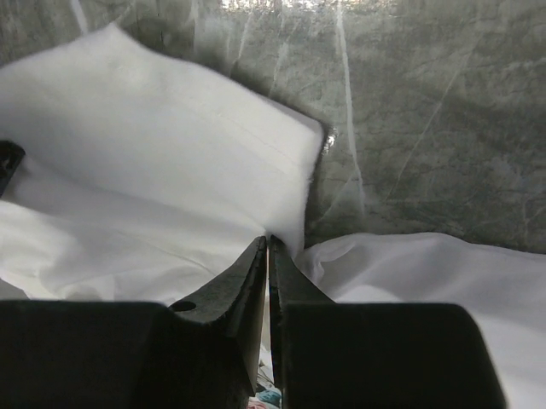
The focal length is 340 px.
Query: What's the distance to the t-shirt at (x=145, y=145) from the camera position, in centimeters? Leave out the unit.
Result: 15.3
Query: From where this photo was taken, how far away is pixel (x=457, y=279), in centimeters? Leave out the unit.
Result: 11.5
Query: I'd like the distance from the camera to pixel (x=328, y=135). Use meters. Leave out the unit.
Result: 0.113
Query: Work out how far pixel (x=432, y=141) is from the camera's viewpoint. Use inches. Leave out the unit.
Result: 3.9
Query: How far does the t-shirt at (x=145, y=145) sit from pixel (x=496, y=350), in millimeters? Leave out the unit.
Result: 166
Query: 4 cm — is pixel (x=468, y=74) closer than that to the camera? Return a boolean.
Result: false
